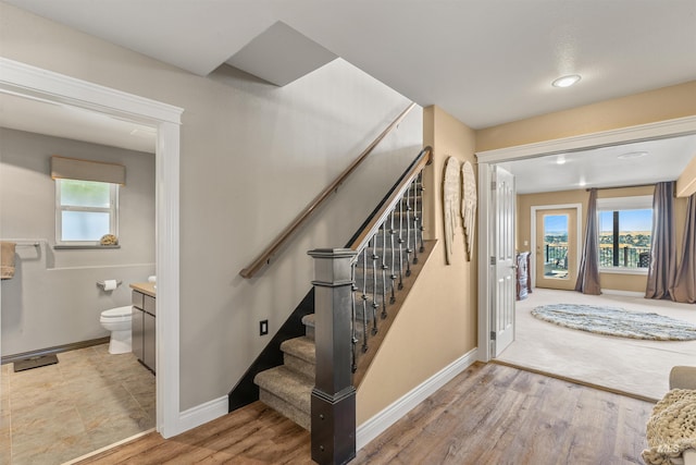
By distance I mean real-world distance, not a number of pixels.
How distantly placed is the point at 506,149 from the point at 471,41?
5.07 feet

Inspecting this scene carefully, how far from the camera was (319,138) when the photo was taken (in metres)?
3.06

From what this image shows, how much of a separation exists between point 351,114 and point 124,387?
10.6 feet

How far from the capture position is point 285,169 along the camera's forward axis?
8.90 ft

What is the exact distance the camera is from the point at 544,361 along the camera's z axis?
3309mm

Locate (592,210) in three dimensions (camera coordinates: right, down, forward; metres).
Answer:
(5.42, -0.48, 7.30)

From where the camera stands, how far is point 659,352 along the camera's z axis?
3.62m

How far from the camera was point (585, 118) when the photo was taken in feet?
8.85

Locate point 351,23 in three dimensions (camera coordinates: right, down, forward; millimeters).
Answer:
(19, -1069, 1685)

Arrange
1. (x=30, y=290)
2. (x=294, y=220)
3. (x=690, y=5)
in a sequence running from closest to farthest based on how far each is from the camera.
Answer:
(x=690, y=5) < (x=294, y=220) < (x=30, y=290)

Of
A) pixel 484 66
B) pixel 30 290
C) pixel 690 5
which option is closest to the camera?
pixel 690 5

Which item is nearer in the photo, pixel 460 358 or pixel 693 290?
pixel 460 358

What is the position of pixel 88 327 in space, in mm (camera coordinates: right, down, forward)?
(-2943, 1074, 3732)

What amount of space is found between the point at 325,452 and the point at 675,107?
3259 mm

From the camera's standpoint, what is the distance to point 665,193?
21.2 ft

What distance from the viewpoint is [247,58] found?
225cm

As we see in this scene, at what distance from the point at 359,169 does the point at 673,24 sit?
8.06ft

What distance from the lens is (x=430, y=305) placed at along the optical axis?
2.59 metres

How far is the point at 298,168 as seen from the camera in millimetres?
2832

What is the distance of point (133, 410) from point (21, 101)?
268 centimetres

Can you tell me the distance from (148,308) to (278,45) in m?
2.48

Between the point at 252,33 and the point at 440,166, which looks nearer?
the point at 252,33
